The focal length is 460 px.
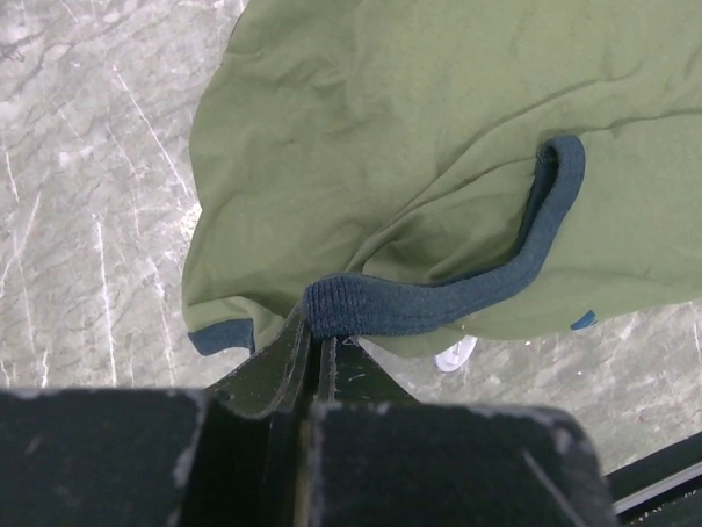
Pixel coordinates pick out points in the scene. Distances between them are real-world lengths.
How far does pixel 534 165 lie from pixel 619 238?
0.077 m

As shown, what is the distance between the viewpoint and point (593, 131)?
0.956ft

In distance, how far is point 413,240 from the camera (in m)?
0.275

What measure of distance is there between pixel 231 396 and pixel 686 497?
40.2cm

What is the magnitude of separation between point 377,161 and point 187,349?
0.577ft

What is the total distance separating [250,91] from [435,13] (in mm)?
126

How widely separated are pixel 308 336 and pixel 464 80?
0.236m

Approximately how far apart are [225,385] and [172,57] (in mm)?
261

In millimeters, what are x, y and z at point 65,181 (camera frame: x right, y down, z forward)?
(-181, -52, 281)

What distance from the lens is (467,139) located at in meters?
0.289

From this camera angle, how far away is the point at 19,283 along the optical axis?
28.7 cm

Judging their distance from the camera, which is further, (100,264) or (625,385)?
(625,385)

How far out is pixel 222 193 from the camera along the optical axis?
285 mm

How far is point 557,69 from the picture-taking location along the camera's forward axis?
28.8 cm

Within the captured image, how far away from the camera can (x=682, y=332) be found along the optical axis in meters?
0.321

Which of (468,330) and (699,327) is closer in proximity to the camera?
(468,330)

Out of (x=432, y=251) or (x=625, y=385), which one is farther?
(x=625, y=385)

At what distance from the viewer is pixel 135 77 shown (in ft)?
0.906

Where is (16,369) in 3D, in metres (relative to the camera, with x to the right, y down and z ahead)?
(-0.222, 0.070, 0.294)

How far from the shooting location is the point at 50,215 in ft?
0.929

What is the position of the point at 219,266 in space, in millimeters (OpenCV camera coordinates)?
(-82, 2, 282)
